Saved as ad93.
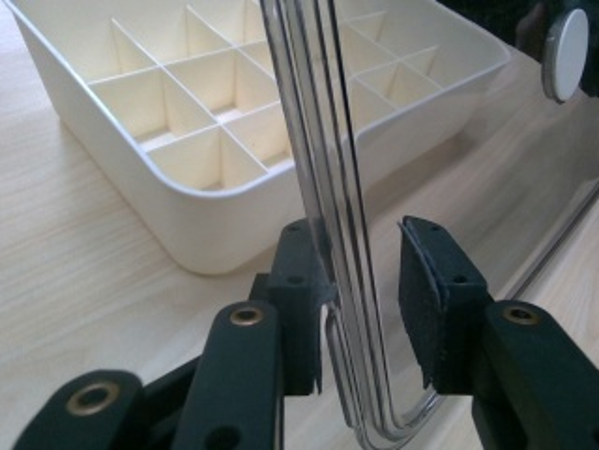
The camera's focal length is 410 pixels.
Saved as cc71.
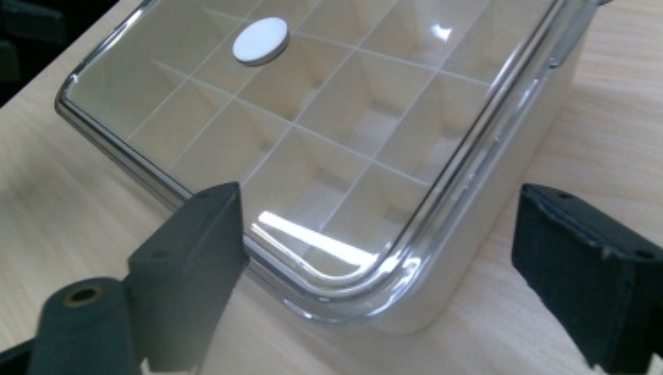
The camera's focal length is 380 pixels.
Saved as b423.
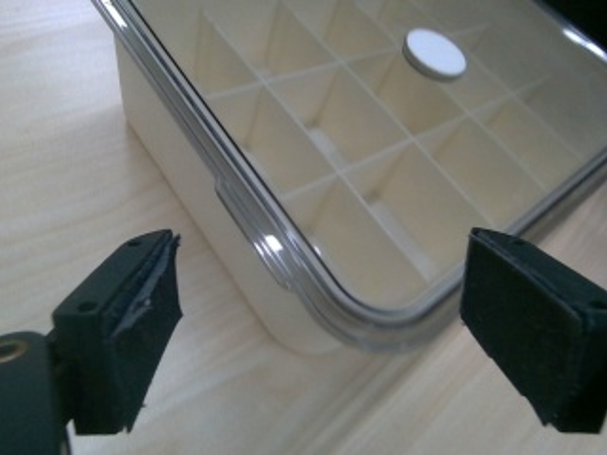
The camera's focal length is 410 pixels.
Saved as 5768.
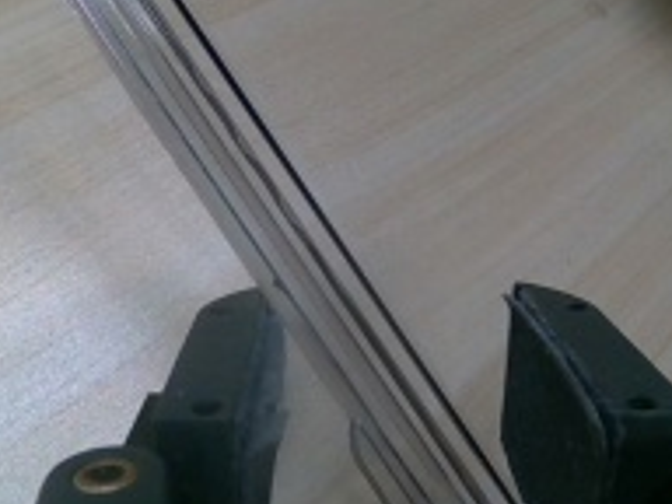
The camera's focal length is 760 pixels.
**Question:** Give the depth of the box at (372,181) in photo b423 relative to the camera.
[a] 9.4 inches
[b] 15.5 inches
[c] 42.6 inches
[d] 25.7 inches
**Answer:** a

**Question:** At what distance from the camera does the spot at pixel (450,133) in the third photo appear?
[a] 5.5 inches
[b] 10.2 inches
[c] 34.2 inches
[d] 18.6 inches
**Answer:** b

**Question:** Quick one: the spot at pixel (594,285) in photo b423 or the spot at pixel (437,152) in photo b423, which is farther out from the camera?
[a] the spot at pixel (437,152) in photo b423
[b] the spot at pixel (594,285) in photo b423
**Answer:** a

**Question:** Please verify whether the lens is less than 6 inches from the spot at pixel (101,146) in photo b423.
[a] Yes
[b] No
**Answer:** b

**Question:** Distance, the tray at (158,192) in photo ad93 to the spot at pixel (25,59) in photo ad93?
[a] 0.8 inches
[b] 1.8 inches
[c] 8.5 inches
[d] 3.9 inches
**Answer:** c

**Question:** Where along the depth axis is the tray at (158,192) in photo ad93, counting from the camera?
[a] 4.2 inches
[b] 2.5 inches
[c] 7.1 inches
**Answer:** c

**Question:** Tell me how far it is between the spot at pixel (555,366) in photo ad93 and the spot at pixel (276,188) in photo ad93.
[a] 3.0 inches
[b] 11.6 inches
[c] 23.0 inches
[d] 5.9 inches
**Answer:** d

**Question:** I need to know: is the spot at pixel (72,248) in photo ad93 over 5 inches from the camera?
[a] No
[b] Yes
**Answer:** b

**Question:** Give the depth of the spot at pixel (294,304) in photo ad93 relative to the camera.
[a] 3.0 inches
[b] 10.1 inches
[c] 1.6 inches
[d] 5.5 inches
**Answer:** a

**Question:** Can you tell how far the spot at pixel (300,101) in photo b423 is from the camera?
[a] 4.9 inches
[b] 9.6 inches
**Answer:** b

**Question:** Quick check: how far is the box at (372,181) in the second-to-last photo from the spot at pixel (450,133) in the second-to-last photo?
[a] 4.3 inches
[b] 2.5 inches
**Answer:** b

